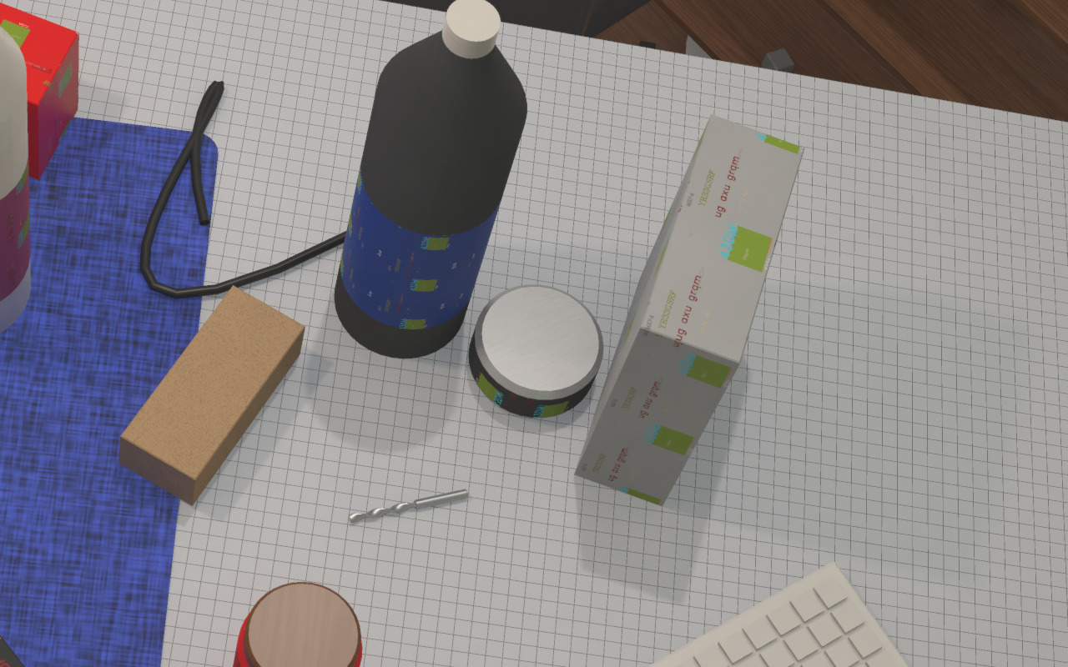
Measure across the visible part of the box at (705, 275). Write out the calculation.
True size: about 25.1 cm
Endpoints: (631, 495), (754, 130)
Apparent size = sqrt((754 - 631)^2 + (495 - 130)^2) = 385 px
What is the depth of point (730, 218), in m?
1.355
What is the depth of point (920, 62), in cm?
222.6
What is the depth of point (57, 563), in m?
1.384
